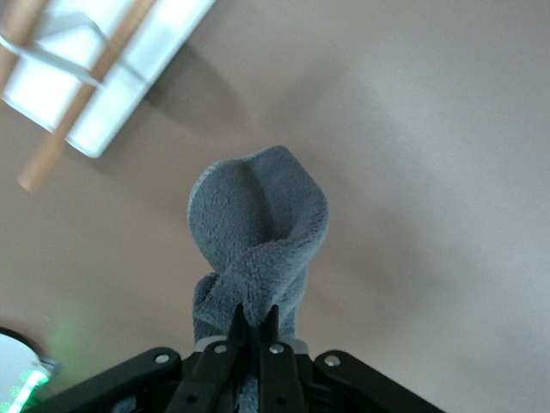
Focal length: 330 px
please estimate depth for the point at (x=501, y=240)
Roughly is fine. Use a full sentence.

The estimated depth of the point at (x=501, y=240) from the camera is 50cm.

what's the real distance the point at (x=107, y=387) to the point at (x=144, y=202)
Roughly is fine. Tell me briefly.

The point at (x=107, y=387) and the point at (x=144, y=202) are 34cm apart.

How far into the scene is the towel at (x=257, y=224), counting from the camera? Roughly is fine. Use a full sentence.

From the look of it, the towel at (x=257, y=224) is 18cm from the camera.

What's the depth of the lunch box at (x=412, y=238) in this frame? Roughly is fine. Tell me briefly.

I can't see the lunch box here.

